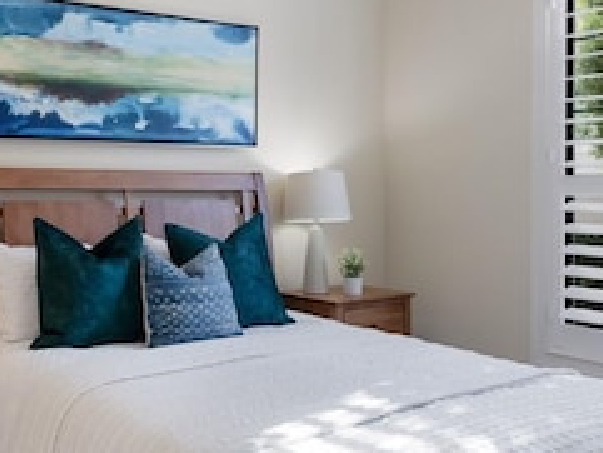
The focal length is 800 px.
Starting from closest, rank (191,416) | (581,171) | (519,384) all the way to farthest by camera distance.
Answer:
(191,416)
(519,384)
(581,171)

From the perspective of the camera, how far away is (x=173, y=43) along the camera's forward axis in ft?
12.3

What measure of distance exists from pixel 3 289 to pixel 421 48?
2679 mm

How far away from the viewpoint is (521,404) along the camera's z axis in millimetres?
2288

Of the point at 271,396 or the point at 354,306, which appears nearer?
the point at 271,396

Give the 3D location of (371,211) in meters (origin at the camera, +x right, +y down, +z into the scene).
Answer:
(0.38, -0.10, 4.72)

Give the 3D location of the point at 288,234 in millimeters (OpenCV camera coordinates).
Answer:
(-85, 32, 4338)

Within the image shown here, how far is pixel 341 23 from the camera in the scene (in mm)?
4527

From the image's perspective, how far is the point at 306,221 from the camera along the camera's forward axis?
4140 mm

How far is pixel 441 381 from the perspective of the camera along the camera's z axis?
2.49 meters

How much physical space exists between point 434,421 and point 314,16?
2.83 metres

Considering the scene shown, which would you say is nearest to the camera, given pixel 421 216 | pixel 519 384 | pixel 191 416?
pixel 191 416

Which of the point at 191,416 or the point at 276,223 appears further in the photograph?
the point at 276,223

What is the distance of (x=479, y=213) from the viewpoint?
168 inches

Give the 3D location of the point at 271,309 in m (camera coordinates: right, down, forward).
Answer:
(-0.14, 0.34, 3.40)

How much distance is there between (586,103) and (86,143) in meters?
2.30

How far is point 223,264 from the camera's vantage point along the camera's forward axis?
130 inches

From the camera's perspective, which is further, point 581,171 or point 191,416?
point 581,171

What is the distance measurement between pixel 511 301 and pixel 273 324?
137cm

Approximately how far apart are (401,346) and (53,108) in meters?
1.76

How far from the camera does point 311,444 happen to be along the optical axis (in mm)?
1904

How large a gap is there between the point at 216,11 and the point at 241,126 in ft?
1.96

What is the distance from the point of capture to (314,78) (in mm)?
4415
